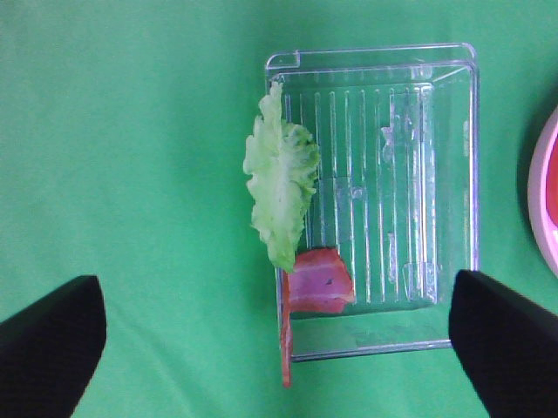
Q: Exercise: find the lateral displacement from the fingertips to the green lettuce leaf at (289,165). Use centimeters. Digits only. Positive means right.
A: 1.2
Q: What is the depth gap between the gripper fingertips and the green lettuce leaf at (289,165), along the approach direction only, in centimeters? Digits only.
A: 19.3
